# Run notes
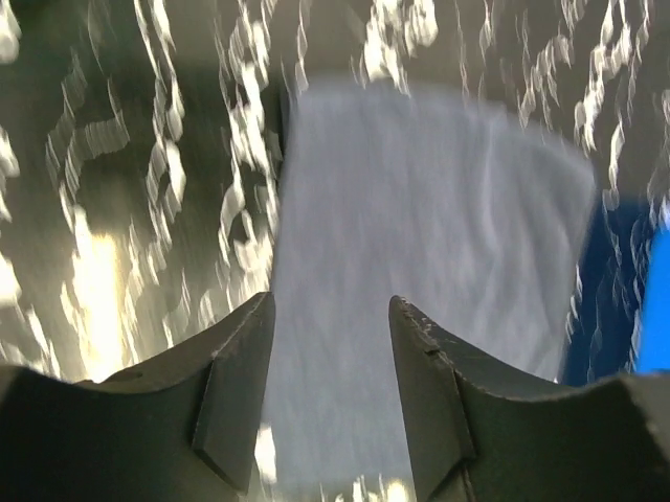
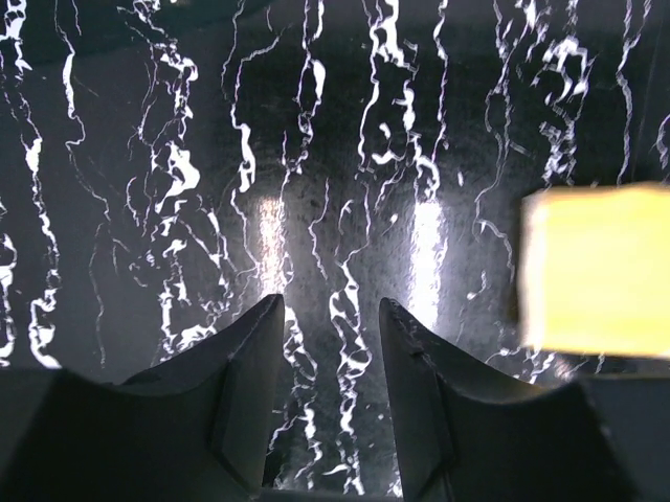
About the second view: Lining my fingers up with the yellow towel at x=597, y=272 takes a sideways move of 20.8 cm right.
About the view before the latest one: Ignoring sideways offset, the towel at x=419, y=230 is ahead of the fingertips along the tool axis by 15.7 cm.
